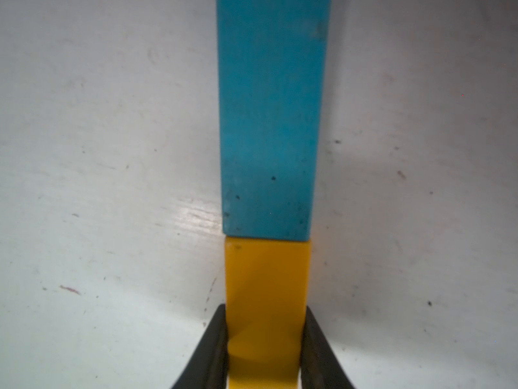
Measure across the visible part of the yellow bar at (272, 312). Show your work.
Real size ≈ 2.9 cm
Endpoints: (226, 312), (305, 312)
Size in the image = 305 - 226 = 79 px
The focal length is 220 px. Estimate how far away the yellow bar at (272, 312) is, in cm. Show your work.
Depth = focal length · real size / size in the image = 220 · 2.9 / 79 = 8.1 cm
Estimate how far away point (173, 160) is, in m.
0.08
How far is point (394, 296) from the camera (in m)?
0.09
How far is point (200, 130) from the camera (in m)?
0.08
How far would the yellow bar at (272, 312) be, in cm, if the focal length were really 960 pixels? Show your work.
Depth = focal length · real size / size in the image = 960 · 2.9 / 79 = 35.2 cm
